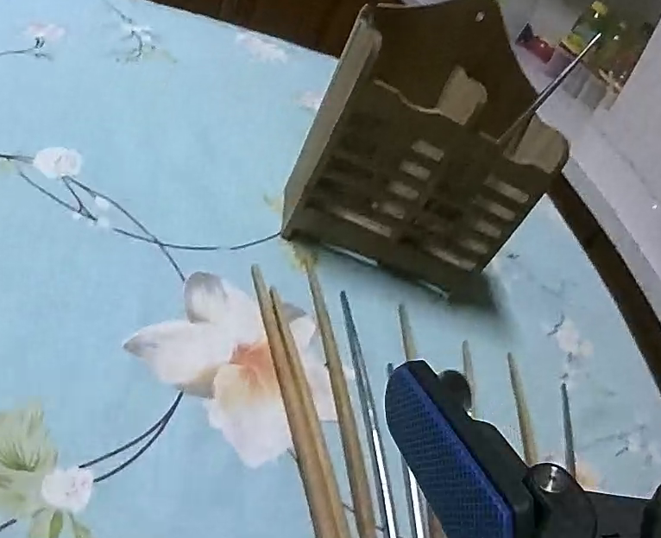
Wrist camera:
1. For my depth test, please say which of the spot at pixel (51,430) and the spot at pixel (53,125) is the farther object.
the spot at pixel (53,125)
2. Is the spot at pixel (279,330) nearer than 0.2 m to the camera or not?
no
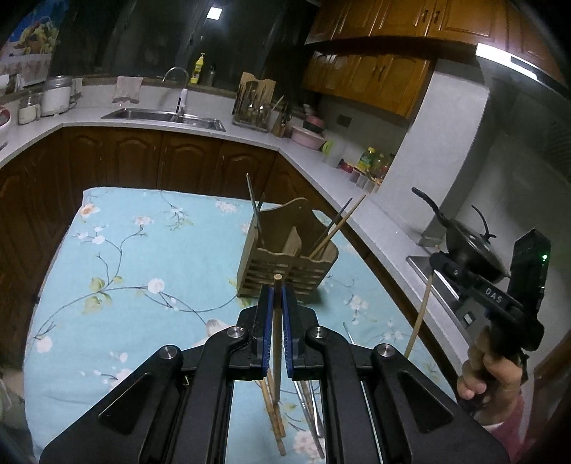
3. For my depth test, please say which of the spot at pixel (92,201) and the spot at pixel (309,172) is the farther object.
the spot at pixel (309,172)
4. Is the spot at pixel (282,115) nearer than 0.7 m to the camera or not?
no
